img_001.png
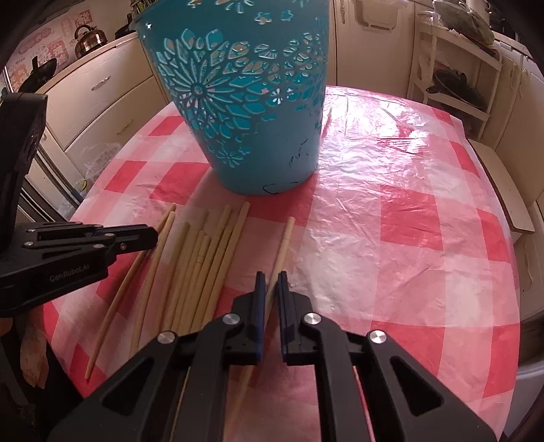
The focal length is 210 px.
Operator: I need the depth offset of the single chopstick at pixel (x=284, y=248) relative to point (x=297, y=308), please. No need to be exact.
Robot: Relative to the camera, the single chopstick at pixel (x=284, y=248) is deeper than point (x=297, y=308) by 5 cm.
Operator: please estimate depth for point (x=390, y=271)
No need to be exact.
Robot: Seen from the camera, point (x=390, y=271) lies at a depth of 12 cm.
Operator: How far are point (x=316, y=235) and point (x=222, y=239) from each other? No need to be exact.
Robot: The distance from point (x=316, y=235) to point (x=222, y=239) is 7 cm.
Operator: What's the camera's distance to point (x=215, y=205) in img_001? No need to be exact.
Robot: From where the picture was taken, point (x=215, y=205) in img_001 is about 17 cm away.
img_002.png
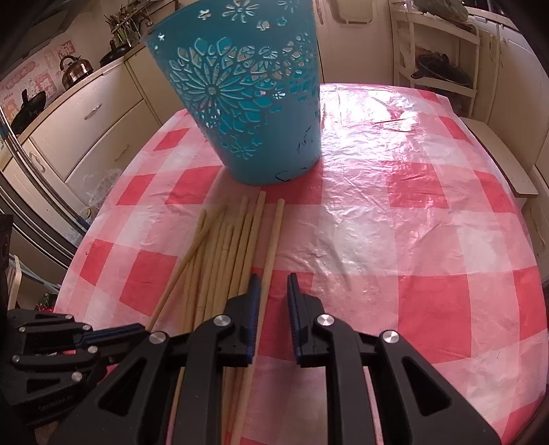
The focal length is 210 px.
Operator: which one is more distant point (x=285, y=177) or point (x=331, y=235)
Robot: Given point (x=285, y=177) and point (x=331, y=235), the farther one from the lens is point (x=285, y=177).
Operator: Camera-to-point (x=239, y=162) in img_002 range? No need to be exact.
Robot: Seen from the camera, point (x=239, y=162) in img_002 lies at a depth of 17 cm.
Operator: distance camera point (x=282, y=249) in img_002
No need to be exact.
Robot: Looking through the camera, point (x=282, y=249) in img_002 is about 15 cm away.
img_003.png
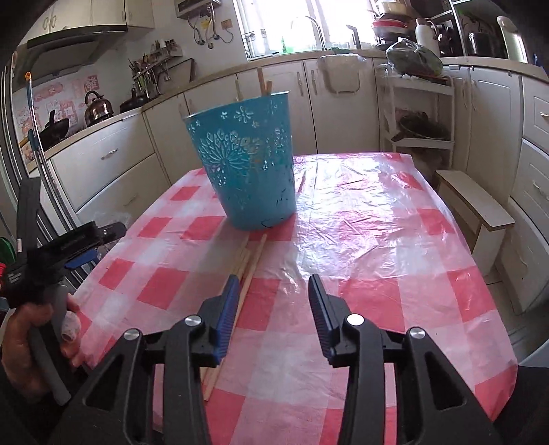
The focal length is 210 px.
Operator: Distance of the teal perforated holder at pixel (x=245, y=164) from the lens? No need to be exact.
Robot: Looking through the camera, the teal perforated holder at pixel (x=245, y=164) is about 21 cm away.
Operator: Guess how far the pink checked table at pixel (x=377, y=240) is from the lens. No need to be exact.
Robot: The pink checked table at pixel (x=377, y=240) lies at roughly 21 cm from the camera.
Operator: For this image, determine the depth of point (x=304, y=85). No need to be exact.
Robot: The photo places point (x=304, y=85) at a depth of 91 cm.
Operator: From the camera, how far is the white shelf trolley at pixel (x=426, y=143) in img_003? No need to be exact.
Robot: The z-distance from the camera to the white shelf trolley at pixel (x=426, y=143) in img_003 is 73 cm.
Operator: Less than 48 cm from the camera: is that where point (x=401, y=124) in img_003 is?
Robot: No.
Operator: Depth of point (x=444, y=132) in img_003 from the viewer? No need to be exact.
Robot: The camera sees point (x=444, y=132) in img_003 at a depth of 71 cm.
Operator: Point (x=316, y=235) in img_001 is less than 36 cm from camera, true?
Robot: Yes.
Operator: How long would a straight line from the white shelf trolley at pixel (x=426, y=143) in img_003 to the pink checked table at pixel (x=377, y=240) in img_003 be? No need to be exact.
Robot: The vector from the white shelf trolley at pixel (x=426, y=143) in img_003 to the pink checked table at pixel (x=377, y=240) in img_003 has a length of 88 cm.
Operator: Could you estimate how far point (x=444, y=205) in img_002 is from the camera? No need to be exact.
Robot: Point (x=444, y=205) in img_002 lies at roughly 13 cm from the camera.
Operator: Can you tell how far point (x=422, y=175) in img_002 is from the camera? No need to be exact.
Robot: The camera is separated from point (x=422, y=175) in img_002 by 15 cm.
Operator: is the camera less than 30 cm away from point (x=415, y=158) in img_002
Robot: Yes.
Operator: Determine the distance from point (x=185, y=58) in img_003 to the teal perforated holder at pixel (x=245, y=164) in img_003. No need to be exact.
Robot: The straight-line distance between point (x=185, y=58) in img_003 and the teal perforated holder at pixel (x=245, y=164) in img_003 is 190 cm.
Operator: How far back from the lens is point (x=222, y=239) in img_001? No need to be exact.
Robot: From where the picture was taken, point (x=222, y=239) in img_001 is about 15 cm away.
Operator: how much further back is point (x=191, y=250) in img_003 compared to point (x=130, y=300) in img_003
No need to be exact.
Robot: The range offset of point (x=191, y=250) in img_003 beyond point (x=130, y=300) in img_003 is 6 cm.
